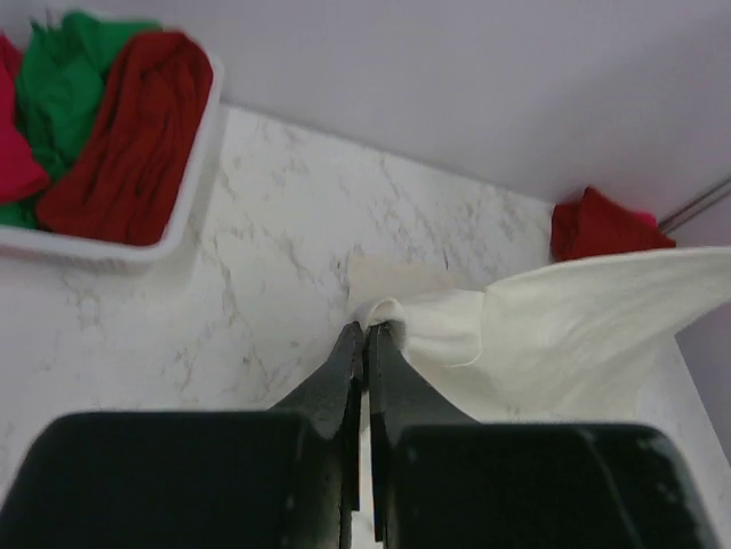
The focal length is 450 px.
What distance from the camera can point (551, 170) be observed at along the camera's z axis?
2.829 ft

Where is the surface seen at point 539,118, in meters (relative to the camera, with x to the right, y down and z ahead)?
(0.287, -0.270, 0.760)

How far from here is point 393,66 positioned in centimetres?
67.4

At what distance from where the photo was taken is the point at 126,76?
0.477 meters

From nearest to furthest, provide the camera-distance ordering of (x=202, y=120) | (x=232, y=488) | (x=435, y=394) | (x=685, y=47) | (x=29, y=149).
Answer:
(x=232, y=488)
(x=435, y=394)
(x=29, y=149)
(x=202, y=120)
(x=685, y=47)

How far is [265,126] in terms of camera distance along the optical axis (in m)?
0.722

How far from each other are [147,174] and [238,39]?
28.6cm

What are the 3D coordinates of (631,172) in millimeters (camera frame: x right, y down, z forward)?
(509, -205, 869)

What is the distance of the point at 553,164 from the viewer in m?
0.848

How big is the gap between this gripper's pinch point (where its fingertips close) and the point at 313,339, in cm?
42.4

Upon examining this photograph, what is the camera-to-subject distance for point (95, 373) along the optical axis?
448mm

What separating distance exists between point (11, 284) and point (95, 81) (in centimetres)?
23.0

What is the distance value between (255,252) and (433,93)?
1.257 ft

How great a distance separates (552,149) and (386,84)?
337 millimetres

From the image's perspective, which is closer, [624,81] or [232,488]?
[232,488]

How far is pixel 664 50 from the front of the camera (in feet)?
2.168

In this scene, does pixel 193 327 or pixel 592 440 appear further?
pixel 193 327

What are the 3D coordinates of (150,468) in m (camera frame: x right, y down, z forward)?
(-0.016, 0.014, 0.031)

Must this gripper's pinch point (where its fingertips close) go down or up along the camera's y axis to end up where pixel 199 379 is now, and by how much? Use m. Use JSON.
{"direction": "down", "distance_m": 0.093}

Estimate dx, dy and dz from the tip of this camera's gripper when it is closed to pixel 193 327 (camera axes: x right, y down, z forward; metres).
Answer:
(-0.202, 0.040, 0.361)

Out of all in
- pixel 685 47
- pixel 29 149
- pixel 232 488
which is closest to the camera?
pixel 232 488

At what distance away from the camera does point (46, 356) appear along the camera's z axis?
0.438m

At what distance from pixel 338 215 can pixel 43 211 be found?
1.233 feet

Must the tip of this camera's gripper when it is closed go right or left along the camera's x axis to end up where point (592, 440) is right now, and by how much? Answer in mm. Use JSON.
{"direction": "right", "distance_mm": 18}

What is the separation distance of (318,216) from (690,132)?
680mm

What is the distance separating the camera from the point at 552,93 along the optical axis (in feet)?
2.358

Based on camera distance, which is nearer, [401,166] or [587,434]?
[587,434]
